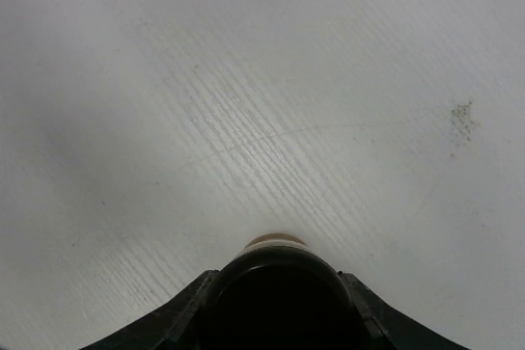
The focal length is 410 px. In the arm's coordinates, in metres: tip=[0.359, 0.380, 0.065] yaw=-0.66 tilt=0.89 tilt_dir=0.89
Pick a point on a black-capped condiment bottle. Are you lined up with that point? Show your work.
Black-capped condiment bottle: at (275, 323)
Where the gripper would land if lowered vertically: (277, 280)
Error right in the picture ≈ 0.000 m
Error up in the picture ≈ -0.006 m
Picture right, in the arm's axes = (cos(yaw), sin(yaw)) = (cos(-0.66), sin(-0.66)) = (0.790, -0.613)
Picture up, in the arm's axes = (-sin(yaw), cos(yaw)) = (0.613, 0.790)
Move = error right · picture right + error up · picture up = 0.000 · (0.790, -0.613) + (-0.006) · (0.613, 0.790) = (-0.004, -0.005) m
Target = tip + move = (0.359, 0.380) + (-0.004, -0.005) = (0.355, 0.375) m
Length of the move = √((-0.004)² + (-0.005)²) = 0.006 m
Lined up (within 0.02 m)? 0.006 < 0.02, so yes
